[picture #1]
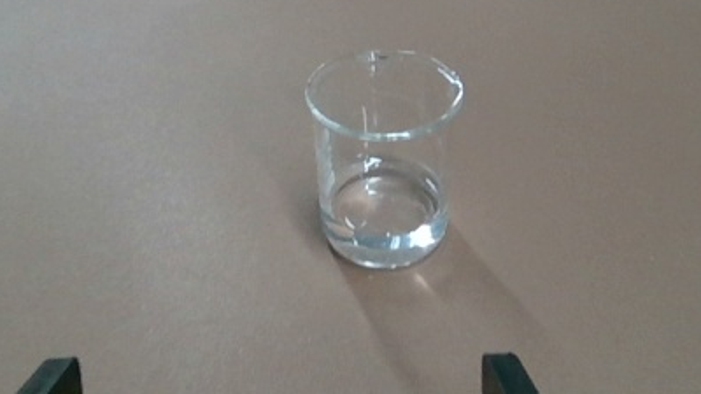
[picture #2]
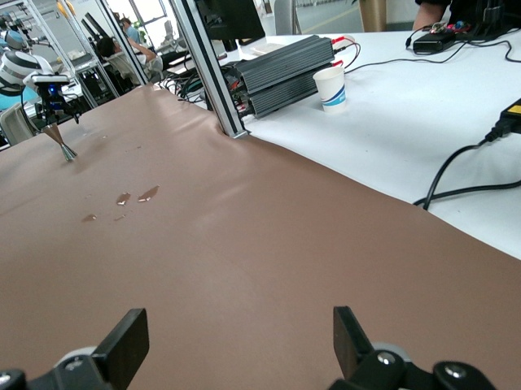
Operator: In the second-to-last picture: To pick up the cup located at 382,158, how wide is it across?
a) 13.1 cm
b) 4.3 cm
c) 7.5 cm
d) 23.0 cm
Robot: b) 4.3 cm
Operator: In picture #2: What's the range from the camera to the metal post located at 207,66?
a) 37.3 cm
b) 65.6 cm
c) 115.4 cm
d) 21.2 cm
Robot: b) 65.6 cm
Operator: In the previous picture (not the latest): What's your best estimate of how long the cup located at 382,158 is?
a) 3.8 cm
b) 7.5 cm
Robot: b) 7.5 cm
